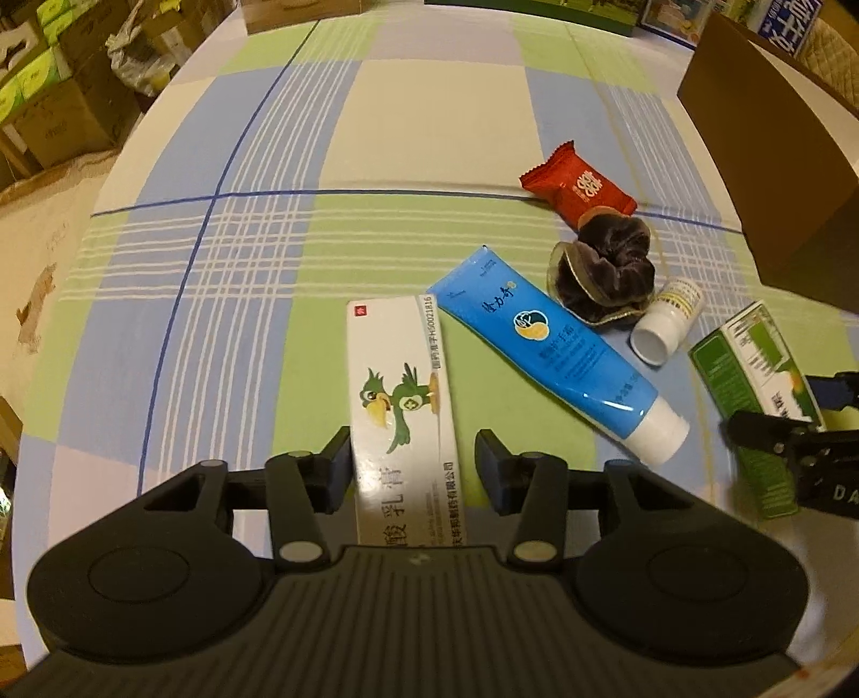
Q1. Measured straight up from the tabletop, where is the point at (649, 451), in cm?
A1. 2

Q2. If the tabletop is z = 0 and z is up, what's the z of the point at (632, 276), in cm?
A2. 4

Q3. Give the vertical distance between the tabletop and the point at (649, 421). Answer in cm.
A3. 3

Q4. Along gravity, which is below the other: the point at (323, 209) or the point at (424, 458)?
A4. point at (323, 209)

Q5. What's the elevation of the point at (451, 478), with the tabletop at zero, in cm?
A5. 3

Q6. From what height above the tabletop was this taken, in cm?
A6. 18

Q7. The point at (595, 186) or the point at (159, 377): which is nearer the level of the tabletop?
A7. point at (159, 377)

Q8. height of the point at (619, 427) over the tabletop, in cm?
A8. 2

